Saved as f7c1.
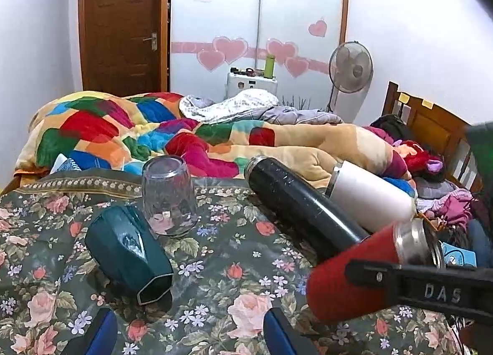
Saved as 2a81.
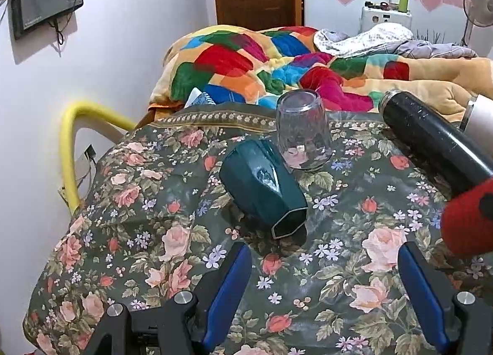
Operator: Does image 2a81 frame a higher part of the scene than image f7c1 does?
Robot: No.
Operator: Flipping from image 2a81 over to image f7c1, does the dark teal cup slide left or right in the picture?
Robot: Left.
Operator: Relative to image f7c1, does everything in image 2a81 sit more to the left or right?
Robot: Right.
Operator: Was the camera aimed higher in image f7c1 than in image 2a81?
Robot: Yes.
